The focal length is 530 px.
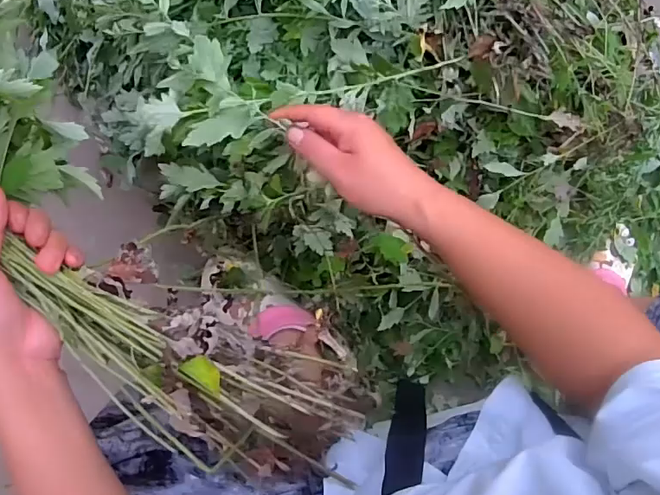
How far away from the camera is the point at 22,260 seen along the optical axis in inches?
11.18

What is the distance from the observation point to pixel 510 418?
0.369 meters

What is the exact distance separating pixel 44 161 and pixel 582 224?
64.1 centimetres

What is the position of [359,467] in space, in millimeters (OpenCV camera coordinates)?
(26, 194, 440)

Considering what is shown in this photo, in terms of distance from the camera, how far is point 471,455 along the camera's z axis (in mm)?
368

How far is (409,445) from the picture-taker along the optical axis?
416 mm

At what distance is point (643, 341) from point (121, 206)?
0.686 m

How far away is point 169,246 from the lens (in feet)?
2.551

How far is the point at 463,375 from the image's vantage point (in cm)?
76.1

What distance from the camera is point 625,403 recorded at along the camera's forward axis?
0.263m

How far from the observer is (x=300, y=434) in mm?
406

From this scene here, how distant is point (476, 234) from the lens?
0.356 meters

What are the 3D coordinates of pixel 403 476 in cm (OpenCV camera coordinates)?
(5.7, 17.8, 38.1)

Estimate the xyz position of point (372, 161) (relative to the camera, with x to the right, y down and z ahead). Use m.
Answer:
(0.031, -0.061, 0.374)
